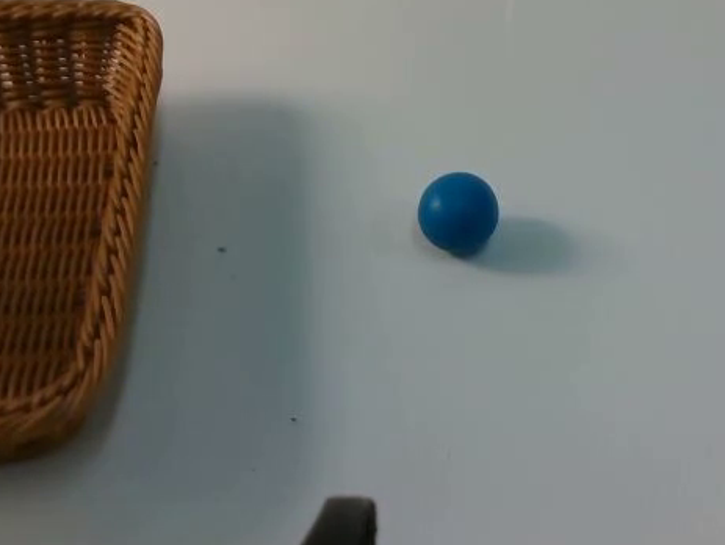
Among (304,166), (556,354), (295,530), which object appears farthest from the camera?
(304,166)

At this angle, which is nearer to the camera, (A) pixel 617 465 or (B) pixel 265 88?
(A) pixel 617 465

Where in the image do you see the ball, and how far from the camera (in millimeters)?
(458, 210), 500 millimeters

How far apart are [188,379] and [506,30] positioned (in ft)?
1.160

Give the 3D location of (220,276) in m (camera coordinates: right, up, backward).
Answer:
(-0.077, -0.002, -0.521)

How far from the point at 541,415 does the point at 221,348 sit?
164 millimetres

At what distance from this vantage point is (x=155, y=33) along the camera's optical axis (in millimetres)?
558

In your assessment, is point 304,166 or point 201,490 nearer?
point 201,490

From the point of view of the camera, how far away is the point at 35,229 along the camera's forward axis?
53.5 centimetres

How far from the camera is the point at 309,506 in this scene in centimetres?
42.5

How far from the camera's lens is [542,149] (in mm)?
588

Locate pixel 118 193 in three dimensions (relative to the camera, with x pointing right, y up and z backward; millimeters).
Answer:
(-124, 40, -496)

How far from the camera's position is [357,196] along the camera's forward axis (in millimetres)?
562

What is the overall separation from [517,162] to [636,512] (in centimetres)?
24.0

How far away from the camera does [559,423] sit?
0.452 m

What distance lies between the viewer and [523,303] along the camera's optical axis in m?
0.504

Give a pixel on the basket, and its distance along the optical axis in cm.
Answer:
[8, 207], 54.7 cm

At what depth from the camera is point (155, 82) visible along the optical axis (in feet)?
1.789

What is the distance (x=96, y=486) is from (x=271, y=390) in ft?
0.297
